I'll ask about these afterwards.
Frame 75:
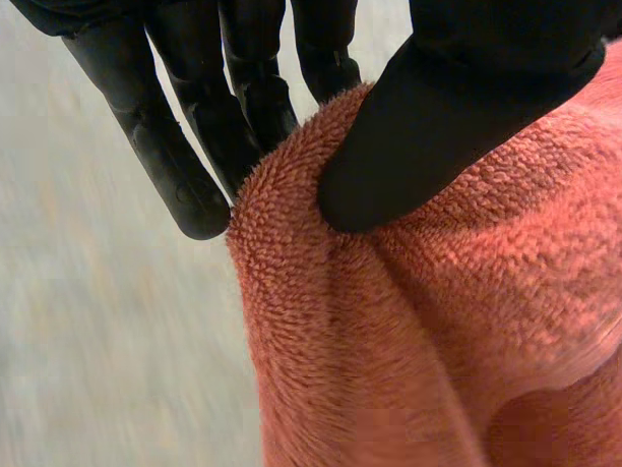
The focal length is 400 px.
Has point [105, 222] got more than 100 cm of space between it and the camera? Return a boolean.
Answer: false
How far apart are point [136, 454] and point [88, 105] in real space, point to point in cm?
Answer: about 53.9 cm
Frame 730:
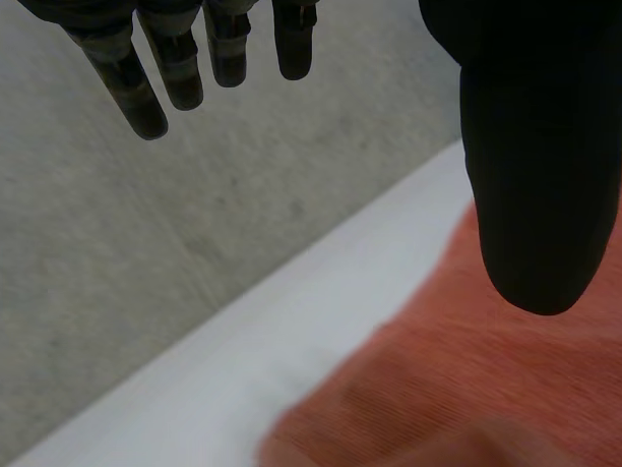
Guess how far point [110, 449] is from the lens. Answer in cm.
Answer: about 39.4 cm
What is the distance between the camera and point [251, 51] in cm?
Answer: about 70.5 cm
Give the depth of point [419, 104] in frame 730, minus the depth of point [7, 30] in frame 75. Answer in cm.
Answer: 25.4 cm
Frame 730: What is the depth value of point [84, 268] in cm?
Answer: about 56.4 cm
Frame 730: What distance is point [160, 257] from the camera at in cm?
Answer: about 61.2 cm
